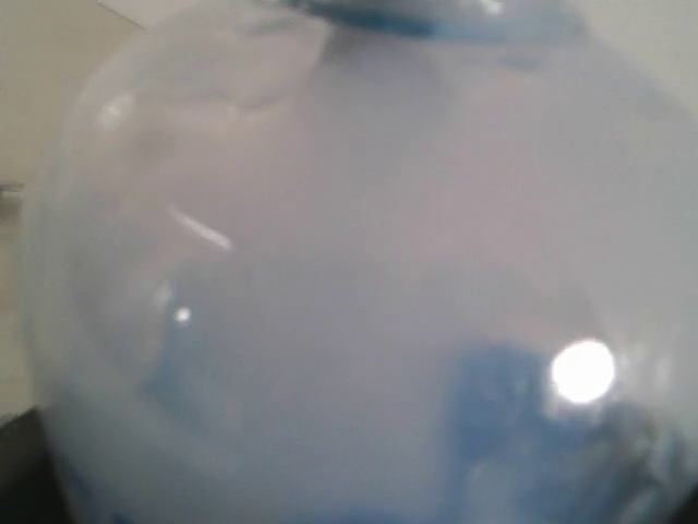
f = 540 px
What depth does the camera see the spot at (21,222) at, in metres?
0.282 metres
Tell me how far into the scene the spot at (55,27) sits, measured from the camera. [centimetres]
52.4 centimetres
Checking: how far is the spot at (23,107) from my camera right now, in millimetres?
392 millimetres
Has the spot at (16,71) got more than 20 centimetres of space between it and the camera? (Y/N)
Y
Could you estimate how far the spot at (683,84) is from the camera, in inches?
13.1 inches
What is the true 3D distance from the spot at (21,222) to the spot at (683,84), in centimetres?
38.8 centimetres
